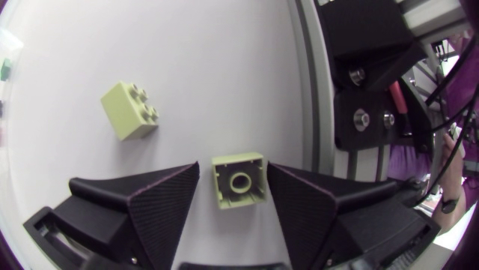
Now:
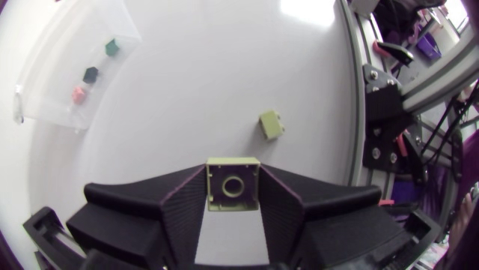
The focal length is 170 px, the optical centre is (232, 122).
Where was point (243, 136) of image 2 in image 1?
[108, 135]
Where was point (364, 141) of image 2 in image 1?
[332, 100]
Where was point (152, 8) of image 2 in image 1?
[39, 4]
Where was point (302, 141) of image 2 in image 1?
[205, 118]
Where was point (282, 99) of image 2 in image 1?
[157, 52]
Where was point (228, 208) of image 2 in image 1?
moved
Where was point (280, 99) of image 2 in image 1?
[153, 53]
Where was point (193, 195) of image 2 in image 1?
on the gripper
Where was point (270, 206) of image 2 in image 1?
on the gripper
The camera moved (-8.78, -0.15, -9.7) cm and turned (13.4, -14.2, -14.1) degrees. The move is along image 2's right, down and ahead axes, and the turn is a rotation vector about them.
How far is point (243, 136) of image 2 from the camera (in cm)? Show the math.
Match in image 1: (108, 135)
Lens distortion: too large to triangulate
Depth ≈ 22.5 cm
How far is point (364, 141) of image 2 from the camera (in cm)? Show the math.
Match in image 1: (332, 100)
Lens distortion: too large to triangulate
Depth ≈ 17.1 cm
